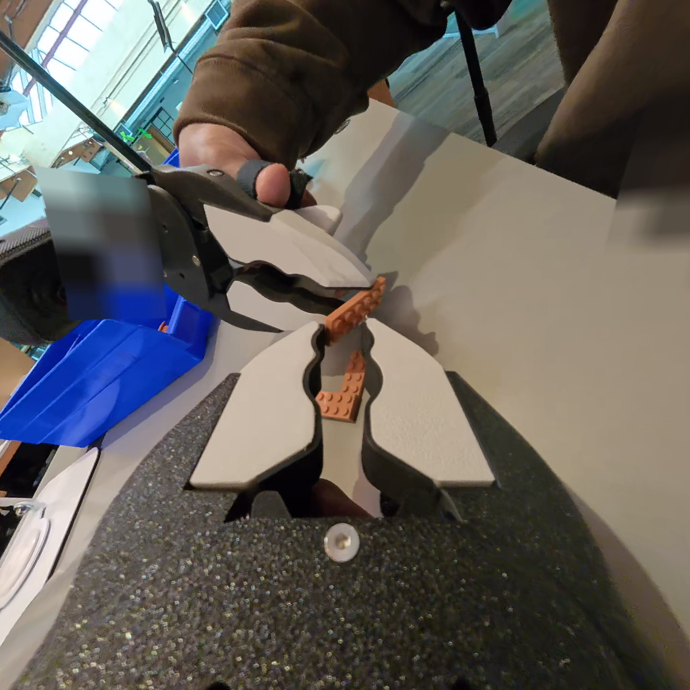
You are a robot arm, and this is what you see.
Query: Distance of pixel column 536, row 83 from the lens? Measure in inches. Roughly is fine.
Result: 60
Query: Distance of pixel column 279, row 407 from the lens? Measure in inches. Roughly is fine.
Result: 3
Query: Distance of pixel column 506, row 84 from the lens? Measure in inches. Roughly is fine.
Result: 67
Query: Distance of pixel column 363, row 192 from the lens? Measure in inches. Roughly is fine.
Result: 13
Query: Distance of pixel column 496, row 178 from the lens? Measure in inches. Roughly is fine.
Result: 8
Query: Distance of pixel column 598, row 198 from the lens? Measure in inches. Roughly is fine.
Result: 6
